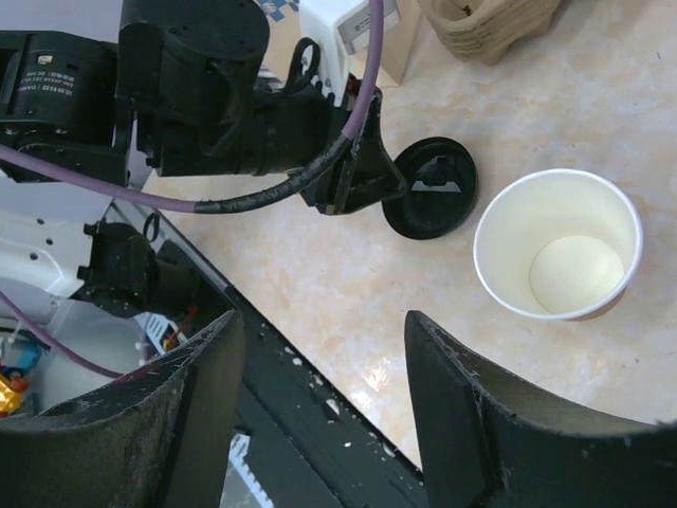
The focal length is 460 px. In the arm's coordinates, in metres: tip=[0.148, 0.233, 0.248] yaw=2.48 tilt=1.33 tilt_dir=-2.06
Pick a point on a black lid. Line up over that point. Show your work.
Black lid: at (434, 163)
Going straight down, the gripper lands at: (518, 392)
Error right in the image ~ -0.036 m
Error up in the image ~ 0.195 m
Image right, in the arm's axes = (cos(yaw), sin(yaw)) = (cos(2.48), sin(2.48)) = (-0.789, 0.614)
Image up, in the arm's axes = (-sin(yaw), cos(yaw)) = (-0.614, -0.789)
Move = error right * image right + error up * image up = -0.036 * (-0.789, 0.614) + 0.195 * (-0.614, -0.789) = (-0.091, -0.176) m
Goal = tip + move = (0.148, 0.233) + (-0.091, -0.176) = (0.057, 0.057) m
Length of the move = sqrt((-0.091)**2 + (-0.176)**2) = 0.198 m
Lined up before the move (within 0.02 m)? 0.198 >= 0.02, so no
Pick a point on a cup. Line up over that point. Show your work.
Cup: at (559, 238)
Going straight down, the gripper lands at: (518, 392)
Error right in the image ~ 0.047 m
Error up in the image ~ 0.107 m
Image right, in the arm's axes = (cos(yaw), sin(yaw)) = (cos(2.48), sin(2.48)) = (-0.789, 0.614)
Image up, in the arm's axes = (-sin(yaw), cos(yaw)) = (-0.614, -0.789)
Move = error right * image right + error up * image up = 0.047 * (-0.789, 0.614) + 0.107 * (-0.614, -0.789) = (-0.103, -0.056) m
Goal = tip + move = (0.148, 0.233) + (-0.103, -0.056) = (0.045, 0.177) m
Length of the move = sqrt((-0.103)**2 + (-0.056)**2) = 0.117 m
Lined up before the move (within 0.02 m)? 0.117 >= 0.02, so no
